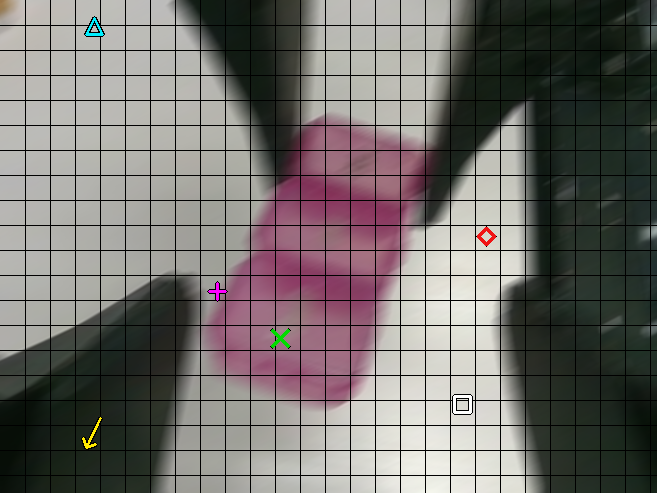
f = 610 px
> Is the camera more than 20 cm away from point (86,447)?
No.
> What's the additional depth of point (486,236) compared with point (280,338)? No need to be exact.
23 cm.
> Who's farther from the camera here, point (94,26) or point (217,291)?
Point (94,26).
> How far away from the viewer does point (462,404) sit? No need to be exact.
34 cm.
